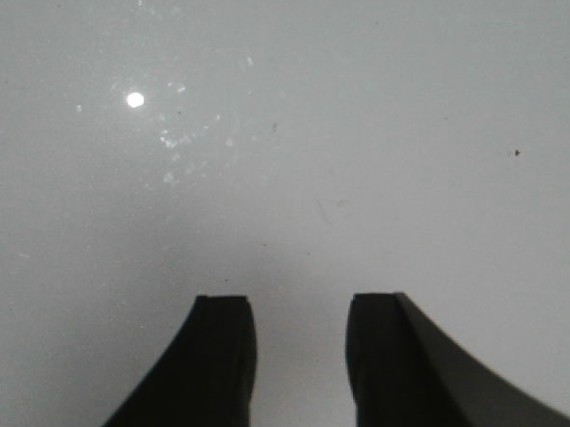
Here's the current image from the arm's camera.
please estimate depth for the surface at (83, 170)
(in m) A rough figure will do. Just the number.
0.27
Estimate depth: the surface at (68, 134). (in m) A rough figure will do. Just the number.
0.28
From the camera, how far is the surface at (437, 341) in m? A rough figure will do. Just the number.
0.08
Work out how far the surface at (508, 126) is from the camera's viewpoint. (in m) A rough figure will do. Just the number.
0.30
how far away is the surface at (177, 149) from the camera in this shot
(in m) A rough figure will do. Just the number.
0.28
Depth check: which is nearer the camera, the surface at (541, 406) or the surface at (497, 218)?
surface at (541, 406)
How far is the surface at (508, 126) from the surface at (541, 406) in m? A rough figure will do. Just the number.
0.27
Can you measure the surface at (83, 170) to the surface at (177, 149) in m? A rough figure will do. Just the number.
0.05
